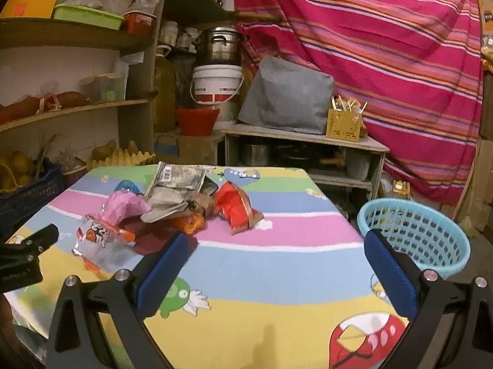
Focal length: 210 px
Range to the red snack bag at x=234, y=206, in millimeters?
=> roughly 358 mm
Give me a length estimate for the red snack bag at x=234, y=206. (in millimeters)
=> roughly 89 mm
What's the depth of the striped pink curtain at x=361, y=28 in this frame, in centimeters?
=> roughly 101.9 cm
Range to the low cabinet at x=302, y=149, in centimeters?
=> roughly 107.3 cm
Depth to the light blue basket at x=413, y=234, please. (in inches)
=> roughly 16.9 in
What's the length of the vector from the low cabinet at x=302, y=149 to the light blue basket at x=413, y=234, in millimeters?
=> roughly 726 mm
